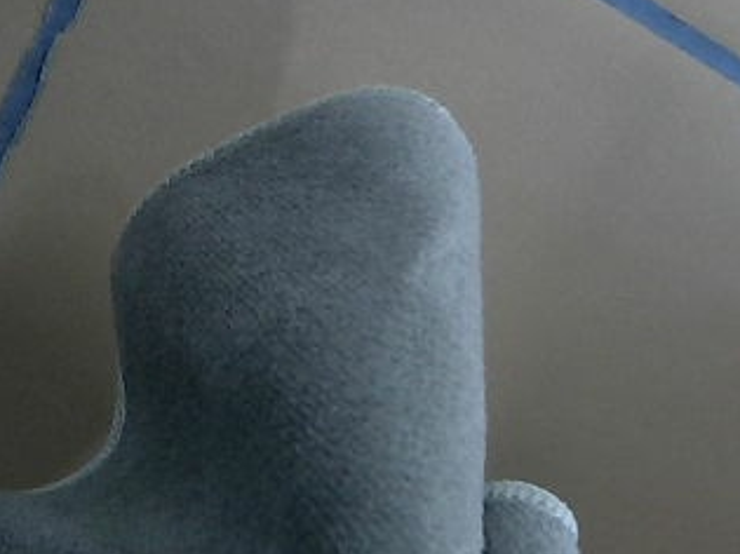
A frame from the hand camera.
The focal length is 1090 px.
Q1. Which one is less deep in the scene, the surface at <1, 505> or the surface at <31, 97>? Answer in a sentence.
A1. Of the surface at <1, 505> and the surface at <31, 97>, the lower depth value goes to the surface at <1, 505>.

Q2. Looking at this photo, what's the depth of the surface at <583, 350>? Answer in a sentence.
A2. From the lens, the surface at <583, 350> is about 429 millimeters away.

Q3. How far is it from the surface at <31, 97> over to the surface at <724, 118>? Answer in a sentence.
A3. A string stretched from the surface at <31, 97> to the surface at <724, 118> would measure 263 millimeters.

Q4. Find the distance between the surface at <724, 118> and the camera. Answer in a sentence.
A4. The distance between the lens and the surface at <724, 118> is 431 millimeters.

